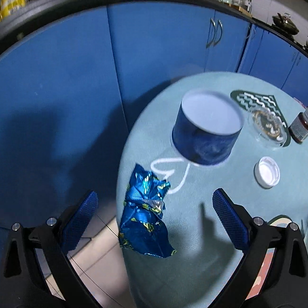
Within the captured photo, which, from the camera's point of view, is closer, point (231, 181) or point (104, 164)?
point (231, 181)

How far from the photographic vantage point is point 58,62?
115 mm

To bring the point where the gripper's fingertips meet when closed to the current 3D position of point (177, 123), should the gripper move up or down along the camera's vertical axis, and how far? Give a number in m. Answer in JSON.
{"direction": "up", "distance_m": 0.067}

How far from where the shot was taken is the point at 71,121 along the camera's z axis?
7.36 inches

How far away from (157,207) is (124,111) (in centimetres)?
21.2

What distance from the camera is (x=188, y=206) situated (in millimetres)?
137

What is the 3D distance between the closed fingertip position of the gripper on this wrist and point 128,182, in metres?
0.035

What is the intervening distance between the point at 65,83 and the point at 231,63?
0.961 m

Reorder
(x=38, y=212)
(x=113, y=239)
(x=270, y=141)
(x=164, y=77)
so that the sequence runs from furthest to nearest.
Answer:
1. (x=113, y=239)
2. (x=164, y=77)
3. (x=38, y=212)
4. (x=270, y=141)

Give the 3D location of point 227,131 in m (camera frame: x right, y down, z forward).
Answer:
(0.068, -0.021, 0.121)

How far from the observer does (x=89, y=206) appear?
0.307 feet

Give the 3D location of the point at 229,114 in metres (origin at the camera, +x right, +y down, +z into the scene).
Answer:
(0.079, -0.041, 0.133)

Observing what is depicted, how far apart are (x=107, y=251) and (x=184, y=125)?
76.0 cm

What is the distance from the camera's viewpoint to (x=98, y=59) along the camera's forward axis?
0.157 m

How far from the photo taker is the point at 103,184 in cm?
37.0

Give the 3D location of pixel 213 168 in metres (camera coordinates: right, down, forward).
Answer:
(0.068, 0.017, 0.157)

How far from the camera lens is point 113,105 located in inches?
9.51

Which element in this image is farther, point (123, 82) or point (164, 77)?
point (164, 77)

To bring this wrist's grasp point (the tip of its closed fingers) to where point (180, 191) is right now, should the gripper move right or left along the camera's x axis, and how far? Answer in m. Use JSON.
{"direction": "right", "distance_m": 0.027}

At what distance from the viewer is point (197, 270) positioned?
10.2 centimetres

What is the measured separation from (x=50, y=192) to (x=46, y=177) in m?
0.044

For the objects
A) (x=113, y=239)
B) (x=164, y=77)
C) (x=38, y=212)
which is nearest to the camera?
(x=38, y=212)

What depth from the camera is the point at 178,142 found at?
0.538 feet

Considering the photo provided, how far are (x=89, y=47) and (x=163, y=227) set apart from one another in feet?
0.711

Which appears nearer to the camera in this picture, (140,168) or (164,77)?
(140,168)

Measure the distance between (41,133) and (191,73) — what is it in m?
0.419

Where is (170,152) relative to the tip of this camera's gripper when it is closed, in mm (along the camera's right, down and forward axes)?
(18, -35, 39)
